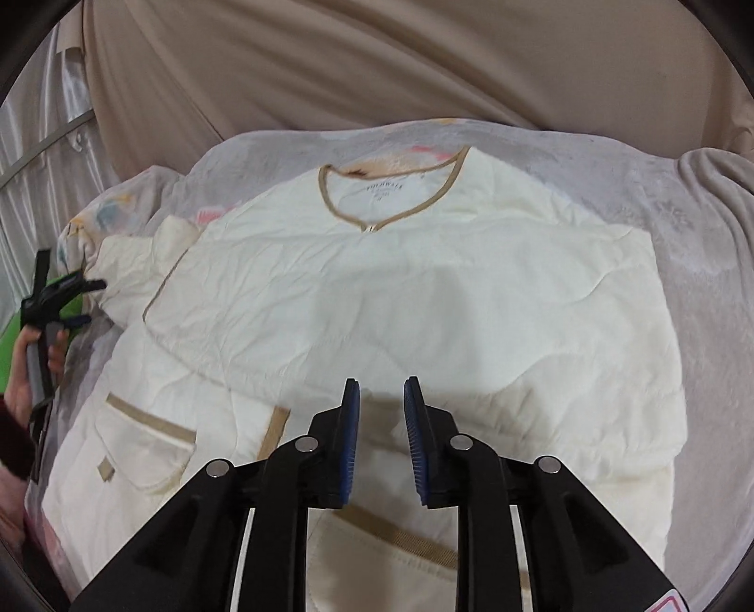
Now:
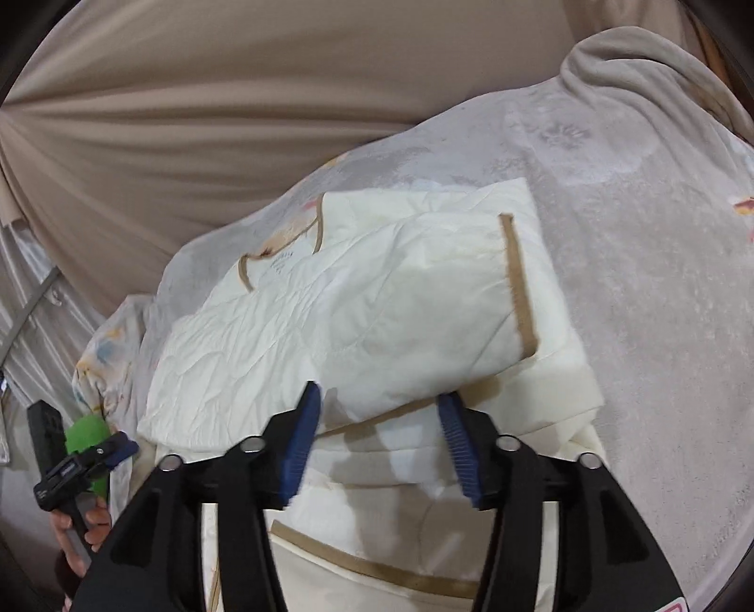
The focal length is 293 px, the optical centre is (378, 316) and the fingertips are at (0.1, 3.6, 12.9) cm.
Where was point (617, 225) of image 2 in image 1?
[698, 313]
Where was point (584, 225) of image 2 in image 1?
[680, 300]
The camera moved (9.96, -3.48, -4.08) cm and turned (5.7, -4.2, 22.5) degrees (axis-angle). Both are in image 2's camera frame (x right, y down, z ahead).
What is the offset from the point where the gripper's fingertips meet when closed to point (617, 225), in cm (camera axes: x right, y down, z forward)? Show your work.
In image 1: (698, 313)
Lens distortion: too large to triangulate
Estimated depth: about 17.1 cm
Right of the camera: about 19.6 cm
Down from the camera: about -7.4 cm
From the fingertips = (right, down, depth) - fingertips = (19.6, -7.4, 17.1) - (0.1, 3.6, 12.9) = (19.5, -11.0, 4.2) cm
Between the fingers? no
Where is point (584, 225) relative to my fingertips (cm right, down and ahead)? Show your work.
In image 1: (680, 300)
Lens distortion: too large to triangulate
Estimated depth: about 18.7 cm
Right of the camera: about 16.8 cm
Down from the camera: about -7.5 cm
From the fingertips = (right, down, depth) - fingertips = (16.8, -7.5, 18.7) - (0.1, 3.6, 12.9) = (16.7, -11.1, 5.8) cm
Between the fingers? no
